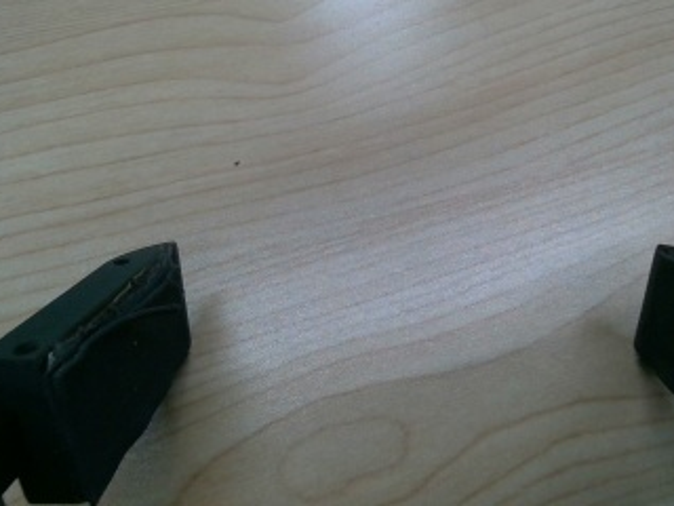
the spot at 47,199 depth from viewpoint - 5 inches
the spot at 239,192 depth - 4 inches
depth to the spot at 403,264 - 4 inches
the spot at 285,110 vs the spot at 270,298 closest - the spot at 270,298
